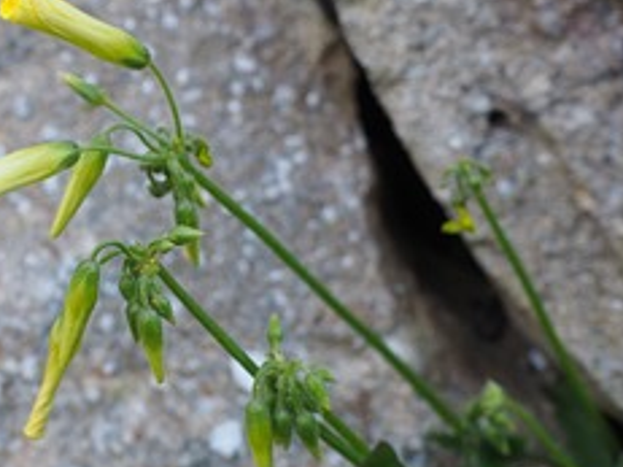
[request] If you measured from the camera, would the plant stem located at (327,298) or the spot at (494,93) be closer?
A. the plant stem located at (327,298) B. the spot at (494,93)
[reply] A. the plant stem located at (327,298)
[request] The plant stem located at (327,298) to the spot at (494,93), how far?
A. 6.4 in B. 10.4 in
[reply] A. 6.4 in
[request] Estimate how far from the lens the spot at (241,160) is.
A. 31.7 in B. 18.7 in
[reply] A. 31.7 in
[request] Find the distance between the spot at (192,408) and the camera.
A. 51.5 in B. 31.1 in
[reply] B. 31.1 in
[request] At what distance from the camera does the spot at (562,322) appear?
A. 30.4 in B. 14.4 in
[reply] A. 30.4 in
[request] I'm wondering how far the spot at (562,322) is from the spot at (192,408).
A. 25.7 in B. 14.8 in C. 8.5 in D. 4.9 in
[reply] D. 4.9 in
